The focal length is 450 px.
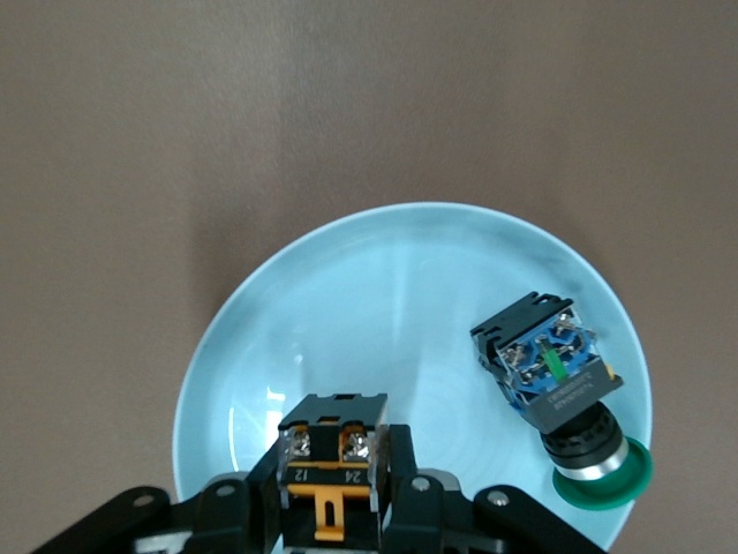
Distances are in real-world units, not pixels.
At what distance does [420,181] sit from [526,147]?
0.04m

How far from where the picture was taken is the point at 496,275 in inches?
6.99

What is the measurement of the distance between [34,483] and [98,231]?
10.3 centimetres

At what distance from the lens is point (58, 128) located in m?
0.16

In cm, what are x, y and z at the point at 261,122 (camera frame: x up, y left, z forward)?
(5.9, 4.1, 16.5)

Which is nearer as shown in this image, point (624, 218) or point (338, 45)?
point (338, 45)

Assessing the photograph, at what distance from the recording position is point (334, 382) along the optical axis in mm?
178

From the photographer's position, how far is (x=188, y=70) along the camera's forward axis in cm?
15.9

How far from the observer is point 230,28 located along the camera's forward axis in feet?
0.52

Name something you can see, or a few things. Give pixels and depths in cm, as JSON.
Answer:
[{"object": "blue switch", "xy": [554, 375], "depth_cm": 15.8}, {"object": "orange switch", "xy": [334, 469], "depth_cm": 12.0}, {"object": "blue plate", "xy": [346, 300], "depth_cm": 17.3}]

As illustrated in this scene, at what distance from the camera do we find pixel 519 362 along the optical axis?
0.16 meters

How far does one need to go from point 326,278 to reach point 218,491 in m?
0.08

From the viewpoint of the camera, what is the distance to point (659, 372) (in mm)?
199

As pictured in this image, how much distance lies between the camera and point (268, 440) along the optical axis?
178 mm

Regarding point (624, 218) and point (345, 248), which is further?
point (624, 218)

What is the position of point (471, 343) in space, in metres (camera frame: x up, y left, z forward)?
(-0.025, -0.040, 0.183)

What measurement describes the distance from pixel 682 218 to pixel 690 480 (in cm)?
12.4
